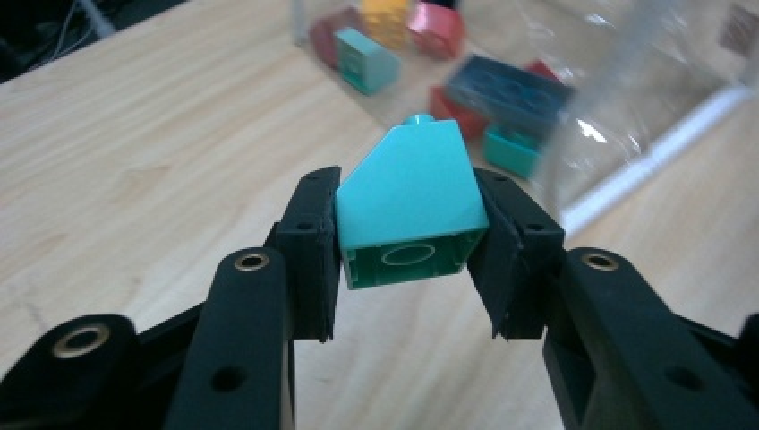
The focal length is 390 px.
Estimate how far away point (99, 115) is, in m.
0.28
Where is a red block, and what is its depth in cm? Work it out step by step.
Position in the image: (435, 22)
Opposite edges: (408, 23), (462, 37)
Size in the image = √((462 − 408)² + (37 − 23)²) = 56 px
True size ≈ 3.8 cm
Depth = focal length × true size ÷ size in the image = 390 × 3.8 ÷ 56 = 26.5 cm
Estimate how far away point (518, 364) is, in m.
0.16
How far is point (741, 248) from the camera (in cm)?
18.7
